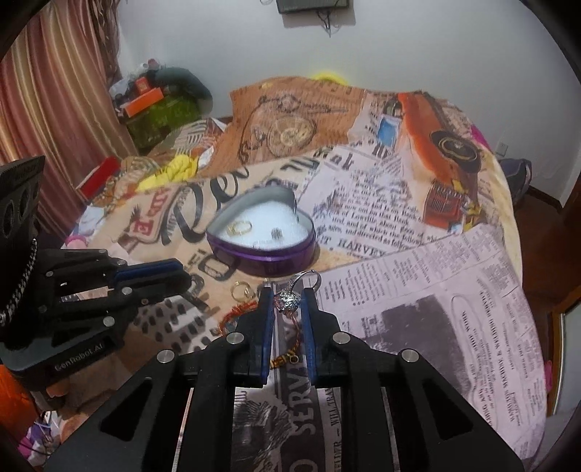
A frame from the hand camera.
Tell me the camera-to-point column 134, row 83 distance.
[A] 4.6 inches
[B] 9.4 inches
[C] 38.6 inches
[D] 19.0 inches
C

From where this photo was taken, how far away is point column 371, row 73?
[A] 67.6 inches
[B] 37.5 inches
B

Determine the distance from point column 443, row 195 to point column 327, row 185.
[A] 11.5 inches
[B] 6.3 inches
B

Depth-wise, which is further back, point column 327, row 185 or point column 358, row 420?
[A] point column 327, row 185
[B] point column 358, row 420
A

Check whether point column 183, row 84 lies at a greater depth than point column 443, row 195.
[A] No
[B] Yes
B

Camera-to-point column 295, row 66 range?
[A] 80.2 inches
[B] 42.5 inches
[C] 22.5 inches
B

